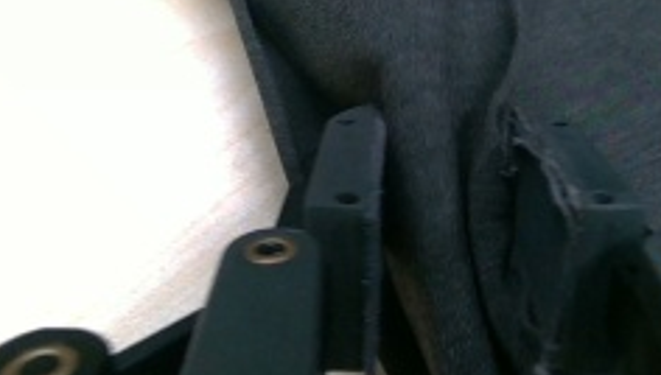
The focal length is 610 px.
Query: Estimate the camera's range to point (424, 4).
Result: 107 mm
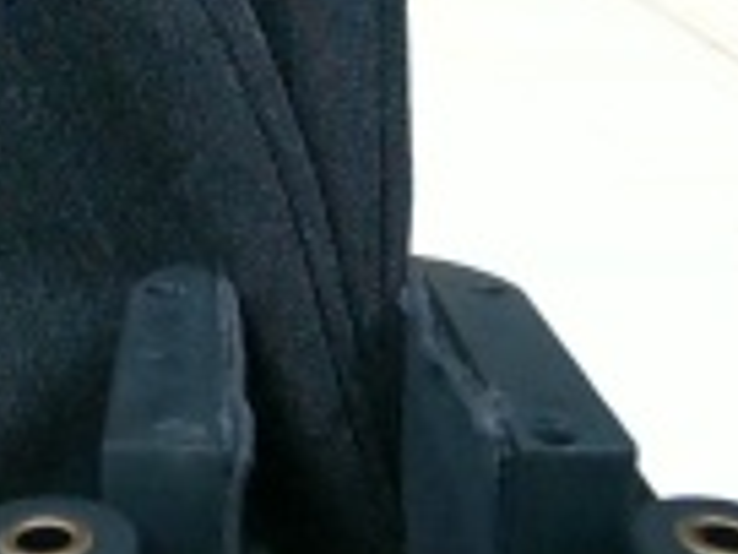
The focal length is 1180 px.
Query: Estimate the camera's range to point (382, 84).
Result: 112 mm
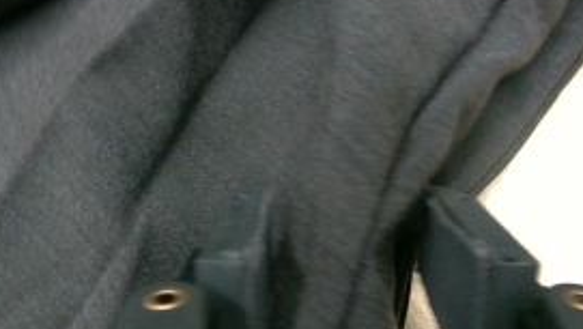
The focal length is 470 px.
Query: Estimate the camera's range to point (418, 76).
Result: 101 mm
